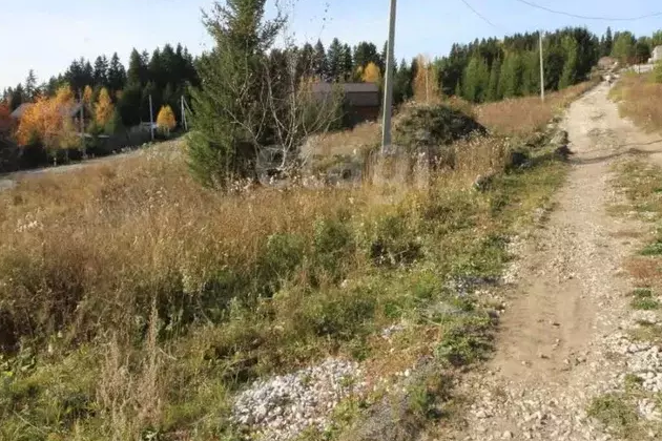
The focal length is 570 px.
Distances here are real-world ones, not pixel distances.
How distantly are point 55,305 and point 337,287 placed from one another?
2.73 m

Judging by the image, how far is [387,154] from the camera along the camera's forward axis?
12803 millimetres

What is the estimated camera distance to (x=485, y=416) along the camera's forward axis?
3.58m

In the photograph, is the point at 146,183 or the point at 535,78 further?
the point at 535,78

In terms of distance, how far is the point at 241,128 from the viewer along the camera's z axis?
43.3ft

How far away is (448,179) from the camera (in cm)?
1143

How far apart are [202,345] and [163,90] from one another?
2865 inches

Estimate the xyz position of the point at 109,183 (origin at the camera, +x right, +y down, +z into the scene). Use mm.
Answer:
(-6588, -1143, 17176)

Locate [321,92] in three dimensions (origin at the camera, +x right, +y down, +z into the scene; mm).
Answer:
(-243, -3197, 14035)

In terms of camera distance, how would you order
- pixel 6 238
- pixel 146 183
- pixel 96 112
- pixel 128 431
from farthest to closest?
1. pixel 96 112
2. pixel 146 183
3. pixel 6 238
4. pixel 128 431

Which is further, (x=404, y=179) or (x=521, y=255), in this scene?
(x=404, y=179)

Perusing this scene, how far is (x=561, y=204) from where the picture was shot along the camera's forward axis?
9.82m

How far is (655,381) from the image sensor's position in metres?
3.77

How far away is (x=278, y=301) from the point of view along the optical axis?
5.67 m

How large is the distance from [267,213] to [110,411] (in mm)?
4335

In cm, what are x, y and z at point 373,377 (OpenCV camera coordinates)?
(31, 112, 423)

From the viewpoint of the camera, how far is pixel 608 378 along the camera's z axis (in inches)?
153

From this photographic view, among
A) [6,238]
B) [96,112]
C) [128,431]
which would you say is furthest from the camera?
[96,112]

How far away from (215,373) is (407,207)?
188 inches

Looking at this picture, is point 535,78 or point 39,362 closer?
point 39,362

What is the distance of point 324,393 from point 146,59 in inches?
3192

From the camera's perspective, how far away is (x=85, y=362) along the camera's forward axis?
188 inches

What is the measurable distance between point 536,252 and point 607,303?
182 cm
